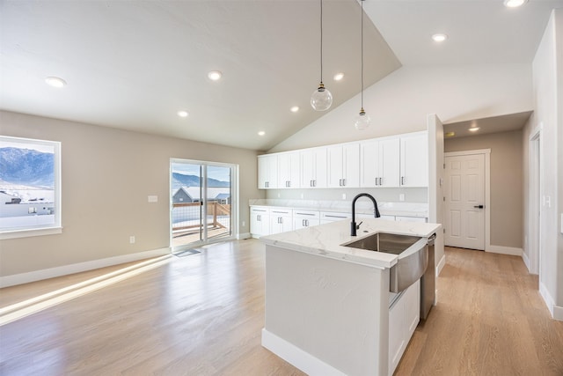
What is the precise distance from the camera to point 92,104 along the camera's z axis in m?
3.58

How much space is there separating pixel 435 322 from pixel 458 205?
3.78m

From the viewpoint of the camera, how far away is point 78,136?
13.2 feet

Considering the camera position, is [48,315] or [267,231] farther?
[267,231]

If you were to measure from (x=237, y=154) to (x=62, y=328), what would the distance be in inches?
185

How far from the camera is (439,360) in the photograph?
1885 millimetres

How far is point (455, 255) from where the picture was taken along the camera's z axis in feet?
15.5

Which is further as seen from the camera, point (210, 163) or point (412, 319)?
point (210, 163)

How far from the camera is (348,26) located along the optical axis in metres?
3.22

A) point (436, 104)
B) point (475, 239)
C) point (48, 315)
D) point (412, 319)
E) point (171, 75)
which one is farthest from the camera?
point (475, 239)

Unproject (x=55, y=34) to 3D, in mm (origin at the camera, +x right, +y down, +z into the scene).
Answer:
(-2210, -1499, 2402)

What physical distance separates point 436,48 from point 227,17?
303 cm

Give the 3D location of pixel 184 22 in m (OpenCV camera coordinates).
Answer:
(-1.02, -1.74, 2.58)

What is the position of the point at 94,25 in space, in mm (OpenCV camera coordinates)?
(-1816, -1581, 2383)

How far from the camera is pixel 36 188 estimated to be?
12.3 ft

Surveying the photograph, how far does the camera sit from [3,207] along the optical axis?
11.5 feet

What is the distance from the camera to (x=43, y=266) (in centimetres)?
370

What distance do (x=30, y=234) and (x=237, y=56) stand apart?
395cm

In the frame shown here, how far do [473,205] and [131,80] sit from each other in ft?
21.4

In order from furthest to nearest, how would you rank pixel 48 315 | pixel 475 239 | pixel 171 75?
pixel 475 239 → pixel 171 75 → pixel 48 315

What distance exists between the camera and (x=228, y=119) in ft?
15.8

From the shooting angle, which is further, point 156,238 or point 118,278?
point 156,238

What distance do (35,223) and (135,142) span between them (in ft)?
6.32
